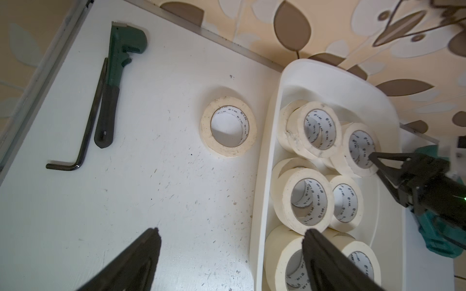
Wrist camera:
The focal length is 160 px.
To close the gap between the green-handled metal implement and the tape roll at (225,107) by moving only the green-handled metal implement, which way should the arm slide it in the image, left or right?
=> Right.
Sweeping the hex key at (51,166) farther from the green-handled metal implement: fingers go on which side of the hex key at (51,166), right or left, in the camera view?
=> Right.
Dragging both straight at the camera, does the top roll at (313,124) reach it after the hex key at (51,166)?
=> Yes.
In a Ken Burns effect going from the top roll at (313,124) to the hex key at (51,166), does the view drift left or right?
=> Left.
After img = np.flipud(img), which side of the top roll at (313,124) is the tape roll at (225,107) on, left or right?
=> Left.
